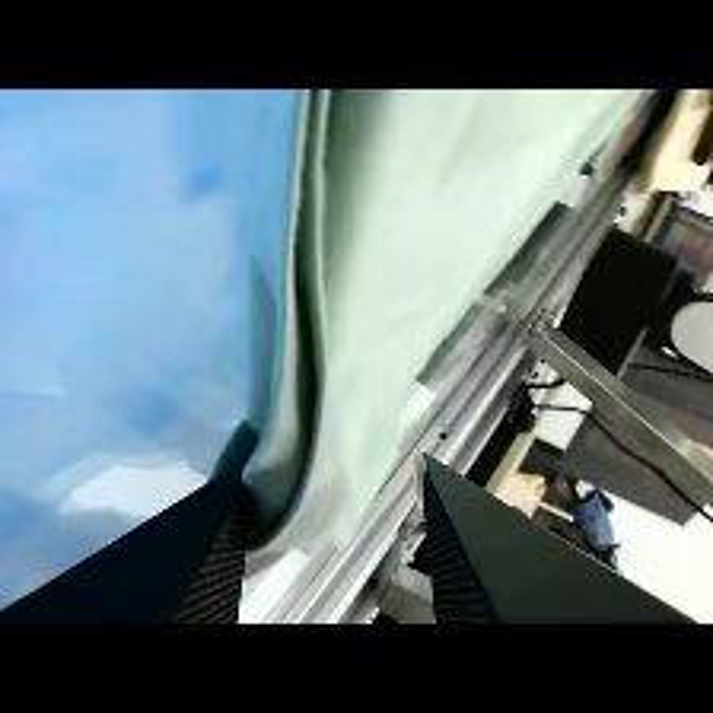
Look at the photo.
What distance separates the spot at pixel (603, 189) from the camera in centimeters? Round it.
73 centimetres
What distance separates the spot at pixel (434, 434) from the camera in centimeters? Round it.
48 centimetres
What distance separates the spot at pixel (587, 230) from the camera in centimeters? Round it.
68 centimetres
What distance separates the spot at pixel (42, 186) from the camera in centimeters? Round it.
11 centimetres
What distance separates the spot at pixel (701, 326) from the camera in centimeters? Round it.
64 centimetres
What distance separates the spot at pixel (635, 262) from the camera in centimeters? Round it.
68 centimetres
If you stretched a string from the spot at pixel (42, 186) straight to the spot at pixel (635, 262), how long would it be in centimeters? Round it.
66 centimetres
